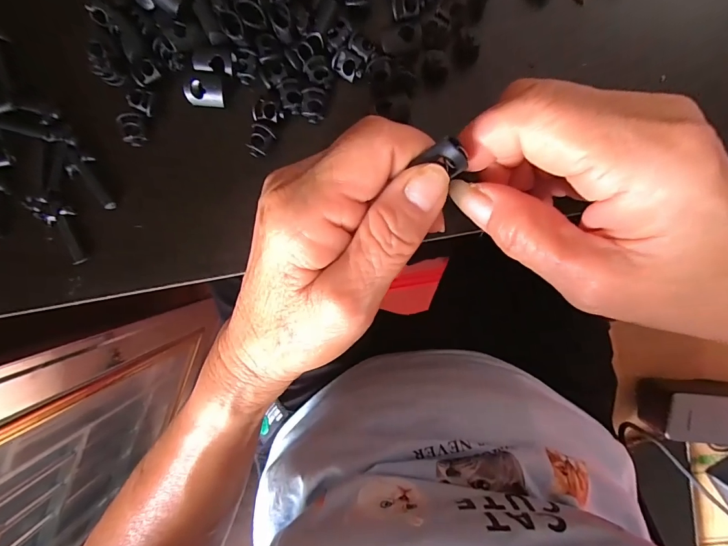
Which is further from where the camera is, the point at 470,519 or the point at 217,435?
the point at 470,519

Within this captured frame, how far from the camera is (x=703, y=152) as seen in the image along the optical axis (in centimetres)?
9.8

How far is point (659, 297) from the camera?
0.398 feet

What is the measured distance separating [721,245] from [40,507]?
0.794 meters

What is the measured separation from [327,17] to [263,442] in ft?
1.199

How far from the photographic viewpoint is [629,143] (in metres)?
0.105

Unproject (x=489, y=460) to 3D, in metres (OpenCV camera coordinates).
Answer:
(0.080, 0.120, 0.240)

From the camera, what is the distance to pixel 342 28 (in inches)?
7.13

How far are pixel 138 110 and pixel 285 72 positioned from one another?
0.079 meters

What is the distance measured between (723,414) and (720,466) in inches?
4.36

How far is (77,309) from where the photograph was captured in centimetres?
63.2

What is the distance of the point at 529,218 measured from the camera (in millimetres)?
135

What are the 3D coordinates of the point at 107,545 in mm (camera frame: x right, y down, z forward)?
(-138, 146, 201)

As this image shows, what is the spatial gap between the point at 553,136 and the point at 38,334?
750 millimetres

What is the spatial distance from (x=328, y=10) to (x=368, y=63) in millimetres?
31

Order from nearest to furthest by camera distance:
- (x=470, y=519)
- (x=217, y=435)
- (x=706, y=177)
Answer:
(x=706, y=177) → (x=217, y=435) → (x=470, y=519)

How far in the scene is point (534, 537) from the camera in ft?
0.612

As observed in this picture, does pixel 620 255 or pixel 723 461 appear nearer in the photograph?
pixel 620 255

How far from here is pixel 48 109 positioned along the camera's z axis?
0.660 feet

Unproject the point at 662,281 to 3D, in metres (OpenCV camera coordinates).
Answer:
(0.094, 0.003, 0.118)

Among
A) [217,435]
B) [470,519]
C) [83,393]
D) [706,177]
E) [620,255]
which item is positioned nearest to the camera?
[706,177]

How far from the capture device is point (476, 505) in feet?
0.700

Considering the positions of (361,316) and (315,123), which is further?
(315,123)
